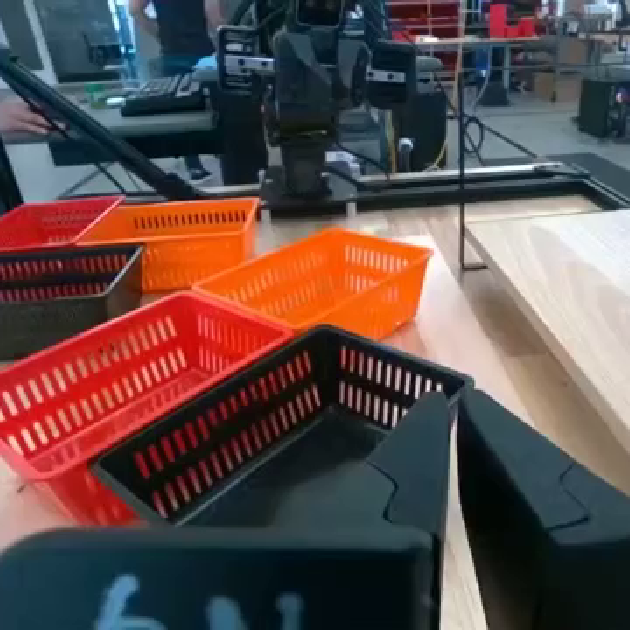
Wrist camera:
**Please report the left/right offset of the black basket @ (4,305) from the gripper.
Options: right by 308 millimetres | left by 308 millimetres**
left by 308 millimetres

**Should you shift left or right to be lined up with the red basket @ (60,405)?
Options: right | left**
left

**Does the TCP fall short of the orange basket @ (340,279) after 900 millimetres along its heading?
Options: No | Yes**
No

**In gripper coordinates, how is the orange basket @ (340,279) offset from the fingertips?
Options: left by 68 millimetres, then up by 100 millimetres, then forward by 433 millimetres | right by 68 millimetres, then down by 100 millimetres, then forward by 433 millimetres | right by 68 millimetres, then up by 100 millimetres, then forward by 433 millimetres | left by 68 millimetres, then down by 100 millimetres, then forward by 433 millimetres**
left by 68 millimetres, then down by 100 millimetres, then forward by 433 millimetres

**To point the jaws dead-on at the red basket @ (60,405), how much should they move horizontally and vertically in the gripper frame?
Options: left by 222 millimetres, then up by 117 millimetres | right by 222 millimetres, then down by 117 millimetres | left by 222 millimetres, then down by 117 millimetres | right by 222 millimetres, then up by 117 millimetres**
left by 222 millimetres, then down by 117 millimetres

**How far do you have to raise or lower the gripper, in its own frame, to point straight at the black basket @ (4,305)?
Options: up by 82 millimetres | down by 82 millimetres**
down by 82 millimetres

